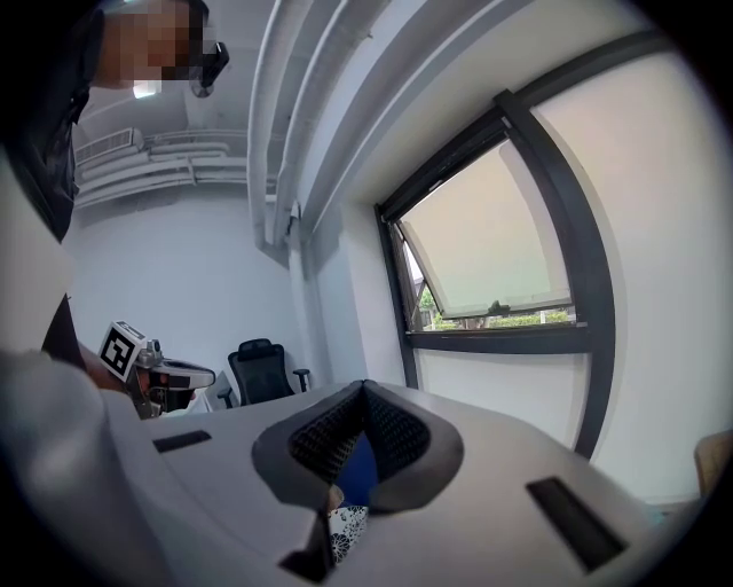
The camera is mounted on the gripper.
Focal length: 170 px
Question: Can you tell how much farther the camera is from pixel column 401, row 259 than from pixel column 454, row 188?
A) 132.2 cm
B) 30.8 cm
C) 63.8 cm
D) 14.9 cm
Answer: B

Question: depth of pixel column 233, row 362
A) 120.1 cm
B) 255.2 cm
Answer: A

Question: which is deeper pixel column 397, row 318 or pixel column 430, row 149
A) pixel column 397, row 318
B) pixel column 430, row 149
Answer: A

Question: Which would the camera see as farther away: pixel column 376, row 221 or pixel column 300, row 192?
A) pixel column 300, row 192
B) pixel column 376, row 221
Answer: A

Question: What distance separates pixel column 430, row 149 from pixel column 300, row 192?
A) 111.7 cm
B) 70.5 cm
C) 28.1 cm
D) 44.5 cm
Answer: A

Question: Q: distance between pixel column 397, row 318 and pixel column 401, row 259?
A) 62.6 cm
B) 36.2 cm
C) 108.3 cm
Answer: B

